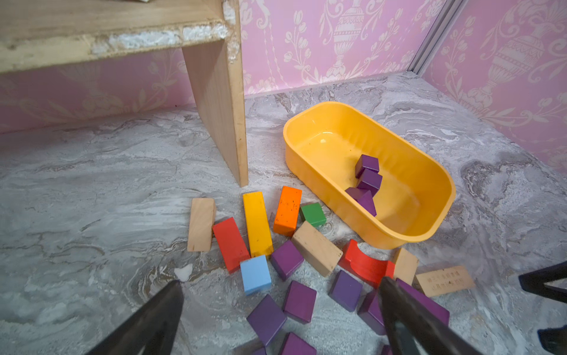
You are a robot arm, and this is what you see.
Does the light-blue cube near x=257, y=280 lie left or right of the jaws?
Left.

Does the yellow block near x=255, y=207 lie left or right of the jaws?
Left.

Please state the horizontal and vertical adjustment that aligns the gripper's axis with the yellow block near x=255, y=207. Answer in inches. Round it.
Left 1 in, down 3 in.

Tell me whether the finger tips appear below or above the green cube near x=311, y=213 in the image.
Below.

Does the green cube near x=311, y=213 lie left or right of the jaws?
Right.

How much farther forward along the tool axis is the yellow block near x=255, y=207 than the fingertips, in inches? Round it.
7 in.

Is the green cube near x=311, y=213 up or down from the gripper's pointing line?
Down.

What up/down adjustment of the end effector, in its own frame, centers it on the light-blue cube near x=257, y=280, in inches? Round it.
Down 4 in.

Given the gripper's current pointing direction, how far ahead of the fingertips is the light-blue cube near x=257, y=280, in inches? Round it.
3 in.

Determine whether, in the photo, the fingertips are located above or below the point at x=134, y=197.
Below.

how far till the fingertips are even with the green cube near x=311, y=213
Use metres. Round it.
0.17 m.

